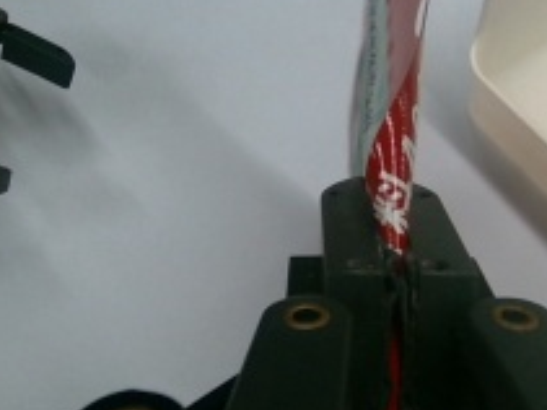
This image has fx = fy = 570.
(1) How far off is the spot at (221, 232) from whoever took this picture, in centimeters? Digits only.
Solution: 32.9
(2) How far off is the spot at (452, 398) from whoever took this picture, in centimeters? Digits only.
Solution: 7.9
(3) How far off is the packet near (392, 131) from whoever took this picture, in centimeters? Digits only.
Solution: 9.1
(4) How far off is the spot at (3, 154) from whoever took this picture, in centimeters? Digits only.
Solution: 37.2
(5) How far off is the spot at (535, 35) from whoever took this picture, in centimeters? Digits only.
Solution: 32.6
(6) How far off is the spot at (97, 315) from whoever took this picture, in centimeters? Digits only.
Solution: 31.9
